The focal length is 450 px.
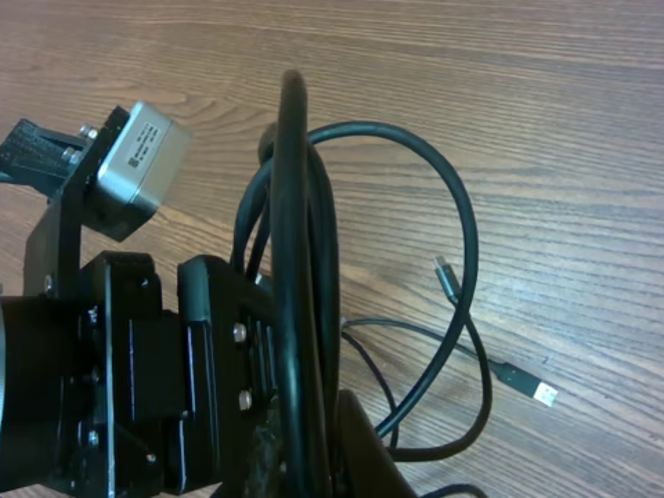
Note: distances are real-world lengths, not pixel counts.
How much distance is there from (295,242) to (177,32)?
1.763ft

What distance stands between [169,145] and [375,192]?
9.53 inches

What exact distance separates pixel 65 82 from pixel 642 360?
66.8cm

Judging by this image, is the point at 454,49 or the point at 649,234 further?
the point at 454,49

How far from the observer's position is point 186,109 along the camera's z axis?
0.48m

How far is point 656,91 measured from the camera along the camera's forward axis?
1.104 feet

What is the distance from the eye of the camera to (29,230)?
1.717 ft

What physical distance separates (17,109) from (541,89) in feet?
2.04

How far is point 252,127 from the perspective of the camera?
0.45 metres

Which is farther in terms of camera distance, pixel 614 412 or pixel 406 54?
pixel 406 54

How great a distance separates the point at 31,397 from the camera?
0.12 meters

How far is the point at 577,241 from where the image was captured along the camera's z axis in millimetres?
332

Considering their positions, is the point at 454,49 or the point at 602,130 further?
the point at 454,49

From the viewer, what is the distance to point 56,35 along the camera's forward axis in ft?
1.92

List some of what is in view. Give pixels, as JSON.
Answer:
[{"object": "cables", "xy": [293, 263]}]

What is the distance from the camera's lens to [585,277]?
12.80 inches

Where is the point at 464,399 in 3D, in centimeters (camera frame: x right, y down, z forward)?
(9.8, 11.1, 33.4)

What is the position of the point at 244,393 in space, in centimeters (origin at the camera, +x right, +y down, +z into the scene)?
(-2.7, 4.5, 13.9)
